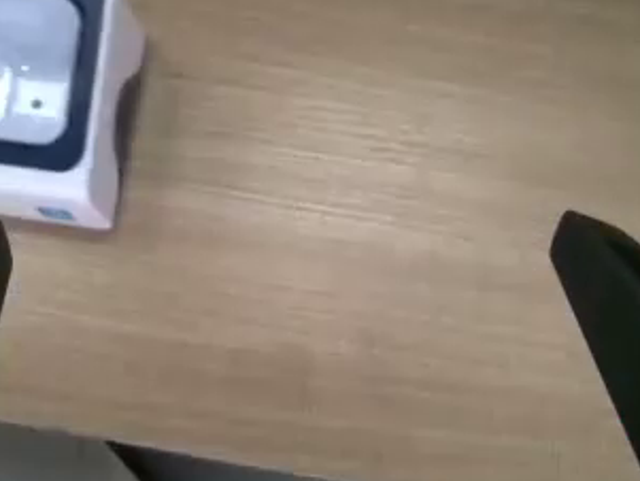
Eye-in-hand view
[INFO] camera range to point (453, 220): 358 millimetres
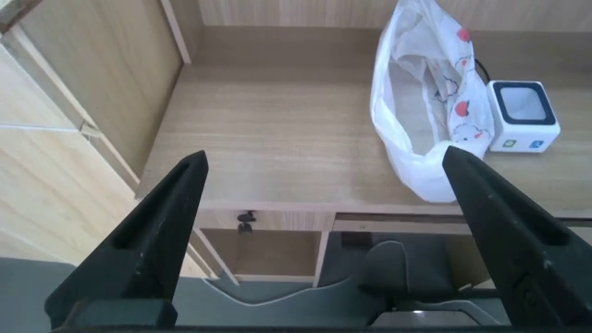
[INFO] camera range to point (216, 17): 699 millimetres
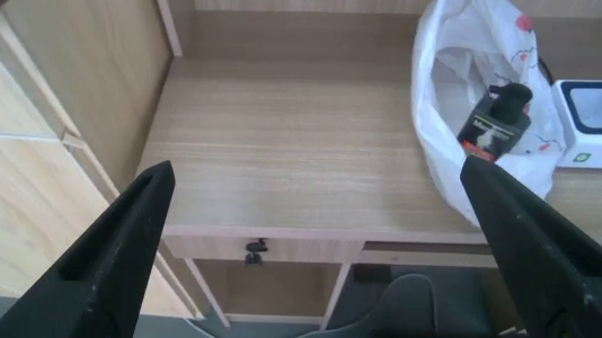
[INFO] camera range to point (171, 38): 611 millimetres
